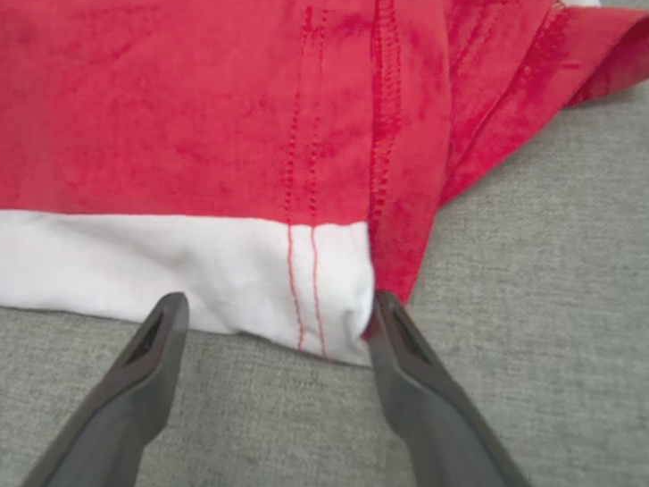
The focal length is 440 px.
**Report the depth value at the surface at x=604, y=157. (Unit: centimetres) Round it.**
13 cm

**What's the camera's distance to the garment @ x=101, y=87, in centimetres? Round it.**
11 cm

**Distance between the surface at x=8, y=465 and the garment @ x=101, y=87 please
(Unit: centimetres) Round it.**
10 cm

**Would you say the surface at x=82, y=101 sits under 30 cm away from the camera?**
yes

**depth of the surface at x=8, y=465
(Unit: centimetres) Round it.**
9 cm

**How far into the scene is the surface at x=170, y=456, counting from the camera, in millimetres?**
92 mm

